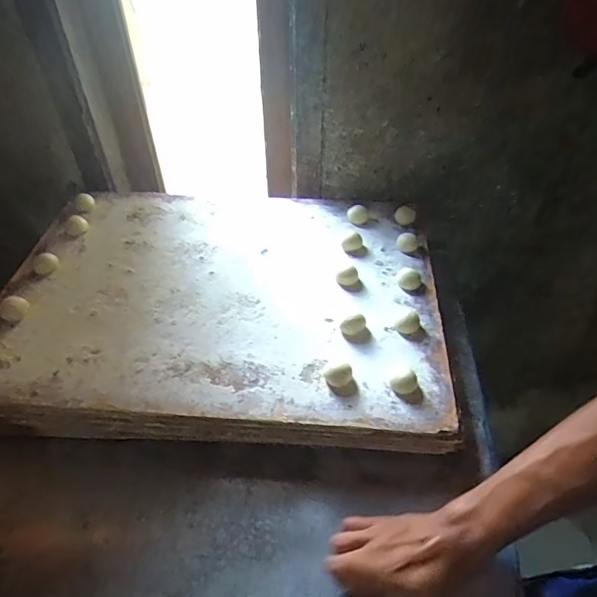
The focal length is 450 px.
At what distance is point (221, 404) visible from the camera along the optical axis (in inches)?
20.13

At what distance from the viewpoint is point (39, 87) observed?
2.513 feet

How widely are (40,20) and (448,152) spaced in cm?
68.1

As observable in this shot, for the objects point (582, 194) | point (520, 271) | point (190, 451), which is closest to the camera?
point (190, 451)

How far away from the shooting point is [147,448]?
52.9 centimetres

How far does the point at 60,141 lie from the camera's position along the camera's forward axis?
82.7 cm

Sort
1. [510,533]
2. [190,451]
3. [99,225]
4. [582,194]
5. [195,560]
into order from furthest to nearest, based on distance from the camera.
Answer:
1. [582,194]
2. [99,225]
3. [190,451]
4. [195,560]
5. [510,533]

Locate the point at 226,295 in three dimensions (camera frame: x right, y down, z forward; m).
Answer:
(-0.101, -0.005, 0.636)

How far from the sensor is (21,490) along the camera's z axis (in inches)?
20.19

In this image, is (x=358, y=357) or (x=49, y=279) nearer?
(x=358, y=357)

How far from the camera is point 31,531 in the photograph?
1.580 ft

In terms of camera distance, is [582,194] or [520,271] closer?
[582,194]

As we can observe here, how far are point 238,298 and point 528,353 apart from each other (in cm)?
80.3

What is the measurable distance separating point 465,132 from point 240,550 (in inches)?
28.34

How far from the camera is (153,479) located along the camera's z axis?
503 millimetres

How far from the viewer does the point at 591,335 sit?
106.4 cm

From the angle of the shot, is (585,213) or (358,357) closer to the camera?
(358,357)

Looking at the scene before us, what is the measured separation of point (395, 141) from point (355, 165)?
79 millimetres

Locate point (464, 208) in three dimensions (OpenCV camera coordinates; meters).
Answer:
(0.316, -0.171, 0.865)

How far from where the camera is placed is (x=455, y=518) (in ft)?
1.412

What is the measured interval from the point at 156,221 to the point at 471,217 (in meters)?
0.587

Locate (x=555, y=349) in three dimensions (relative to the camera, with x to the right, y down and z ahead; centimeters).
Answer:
(61.7, 12.3, 109.0)

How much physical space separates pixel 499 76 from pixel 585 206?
30.4cm
